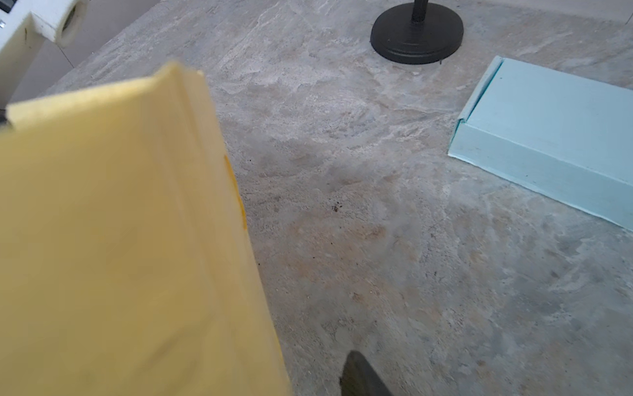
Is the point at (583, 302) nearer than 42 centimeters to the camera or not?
Yes

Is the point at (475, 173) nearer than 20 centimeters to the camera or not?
No

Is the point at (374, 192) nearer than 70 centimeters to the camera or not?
Yes

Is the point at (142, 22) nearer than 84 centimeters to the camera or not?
Yes

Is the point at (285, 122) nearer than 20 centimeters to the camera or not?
No

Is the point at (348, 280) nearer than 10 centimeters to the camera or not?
No

